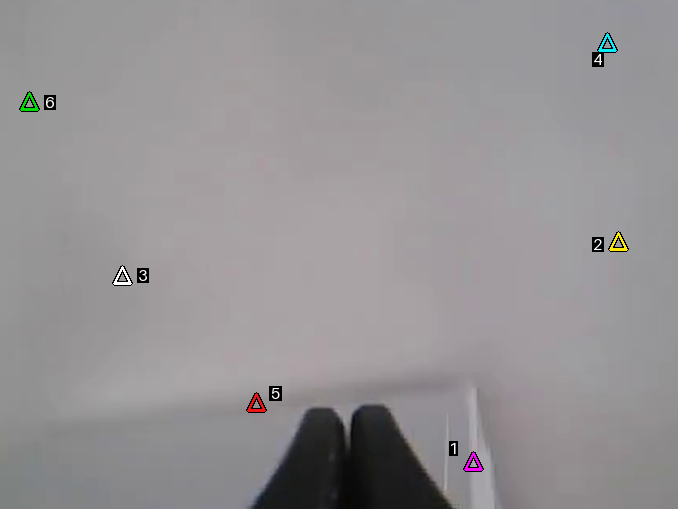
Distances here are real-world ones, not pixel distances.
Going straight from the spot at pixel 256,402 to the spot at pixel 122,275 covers 155 mm.
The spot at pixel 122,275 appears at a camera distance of 658 mm.
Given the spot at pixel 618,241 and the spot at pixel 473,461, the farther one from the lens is the spot at pixel 618,241.
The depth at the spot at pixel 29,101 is 631 mm.
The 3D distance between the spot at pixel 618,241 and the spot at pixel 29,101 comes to 468 mm.
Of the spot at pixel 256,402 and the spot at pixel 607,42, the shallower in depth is the spot at pixel 607,42.
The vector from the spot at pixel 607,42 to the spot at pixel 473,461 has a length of 300 mm.
